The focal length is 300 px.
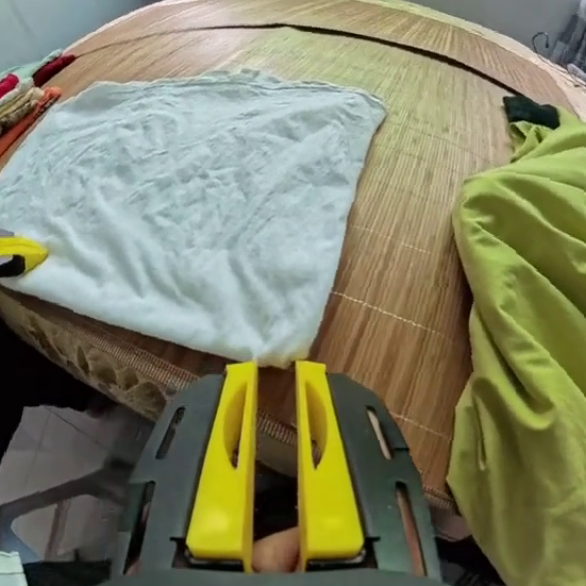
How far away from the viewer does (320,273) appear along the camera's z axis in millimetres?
213

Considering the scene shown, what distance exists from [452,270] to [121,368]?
282 millimetres

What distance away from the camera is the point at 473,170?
0.307 meters

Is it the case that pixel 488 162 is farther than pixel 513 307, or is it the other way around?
pixel 488 162

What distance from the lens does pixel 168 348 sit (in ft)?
0.668

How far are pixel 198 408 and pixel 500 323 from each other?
0.173m

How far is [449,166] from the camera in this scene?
30.7cm

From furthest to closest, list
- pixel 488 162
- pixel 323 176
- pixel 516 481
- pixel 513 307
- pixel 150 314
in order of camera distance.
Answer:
1. pixel 488 162
2. pixel 323 176
3. pixel 150 314
4. pixel 513 307
5. pixel 516 481

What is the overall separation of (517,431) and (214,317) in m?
0.205

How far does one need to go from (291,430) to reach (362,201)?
0.208 metres

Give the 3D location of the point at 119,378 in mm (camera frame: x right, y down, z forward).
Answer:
(-146, 64, 216)

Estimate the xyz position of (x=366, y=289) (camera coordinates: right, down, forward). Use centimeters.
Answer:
(5.5, -0.4, 22.5)

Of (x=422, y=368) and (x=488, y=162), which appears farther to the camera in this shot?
(x=488, y=162)

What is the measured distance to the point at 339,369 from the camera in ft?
0.640

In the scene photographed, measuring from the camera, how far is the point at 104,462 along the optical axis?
23.33 inches

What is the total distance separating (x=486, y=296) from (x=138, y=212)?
287 mm

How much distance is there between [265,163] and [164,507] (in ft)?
0.908

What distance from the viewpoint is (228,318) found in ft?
0.663

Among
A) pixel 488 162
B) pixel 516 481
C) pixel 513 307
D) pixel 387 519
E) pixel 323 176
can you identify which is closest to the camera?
pixel 387 519

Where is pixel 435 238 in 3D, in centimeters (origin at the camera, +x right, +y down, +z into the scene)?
(12.4, -5.3, 25.1)

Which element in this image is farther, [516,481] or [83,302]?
[83,302]

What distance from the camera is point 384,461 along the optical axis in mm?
69

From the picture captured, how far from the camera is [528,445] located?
11.9cm
